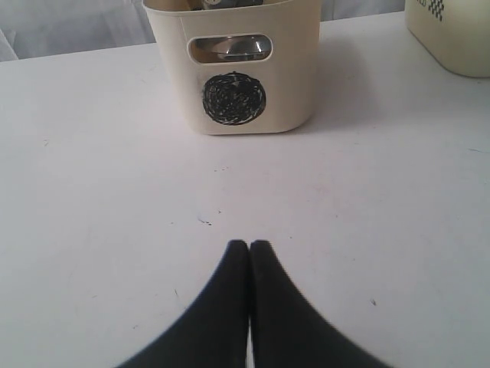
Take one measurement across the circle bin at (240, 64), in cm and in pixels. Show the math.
Physical size ≈ 15.3 cm
Opposite edges: (166, 67), (315, 67)
Size in pixels = 315 - 166 = 149 px
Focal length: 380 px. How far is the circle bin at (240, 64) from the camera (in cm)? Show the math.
Distance from the camera = focal length × physical size / size in pixels = 380 × 15.3 / 149 = 39.0 cm
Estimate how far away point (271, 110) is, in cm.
39.8
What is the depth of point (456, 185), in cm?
33.3
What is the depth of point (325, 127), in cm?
42.5
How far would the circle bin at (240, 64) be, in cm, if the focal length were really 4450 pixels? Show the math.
Distance from the camera = focal length × physical size / size in pixels = 4450 × 15.3 / 149 = 456.9 cm
